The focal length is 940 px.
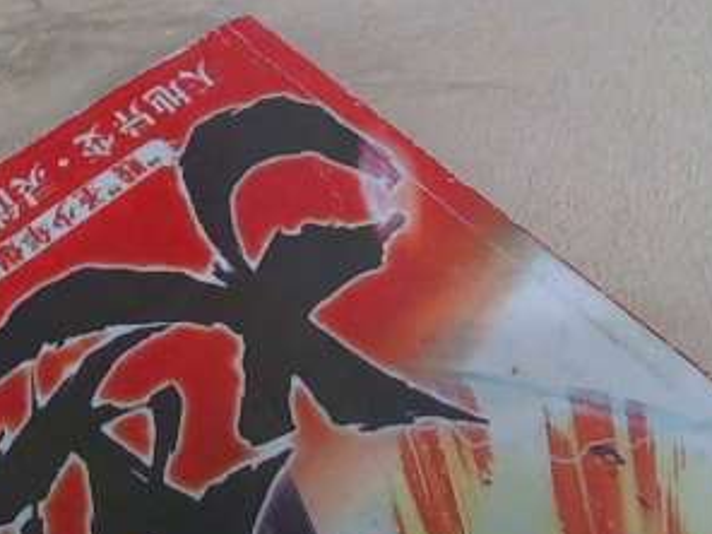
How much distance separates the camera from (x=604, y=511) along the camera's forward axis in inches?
5.51

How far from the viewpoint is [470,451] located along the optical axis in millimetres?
144

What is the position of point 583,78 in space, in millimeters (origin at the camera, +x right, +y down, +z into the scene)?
(48, -40, 199)

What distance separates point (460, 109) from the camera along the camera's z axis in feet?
0.64

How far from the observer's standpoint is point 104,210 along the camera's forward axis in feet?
0.53

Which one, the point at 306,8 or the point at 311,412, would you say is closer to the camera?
the point at 311,412

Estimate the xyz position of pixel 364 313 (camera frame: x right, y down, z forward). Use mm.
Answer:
(1, 7, 154)

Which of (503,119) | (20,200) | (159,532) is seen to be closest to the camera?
(159,532)

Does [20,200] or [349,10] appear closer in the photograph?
[20,200]

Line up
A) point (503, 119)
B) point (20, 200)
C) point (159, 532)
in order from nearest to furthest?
point (159, 532)
point (20, 200)
point (503, 119)

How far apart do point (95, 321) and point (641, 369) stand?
8.6cm

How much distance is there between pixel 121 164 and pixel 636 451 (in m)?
0.10

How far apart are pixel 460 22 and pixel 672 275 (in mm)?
72

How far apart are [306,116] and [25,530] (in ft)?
0.28

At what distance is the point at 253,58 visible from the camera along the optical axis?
0.596 feet

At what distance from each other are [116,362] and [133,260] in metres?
0.02

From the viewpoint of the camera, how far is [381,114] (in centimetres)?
19.4

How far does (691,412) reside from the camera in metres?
0.15

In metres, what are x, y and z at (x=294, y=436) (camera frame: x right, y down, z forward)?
(-0.009, 0.025, 0.143)

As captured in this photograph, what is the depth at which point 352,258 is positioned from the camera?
6.27 inches

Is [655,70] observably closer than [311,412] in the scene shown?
No

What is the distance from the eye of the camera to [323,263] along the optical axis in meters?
0.16
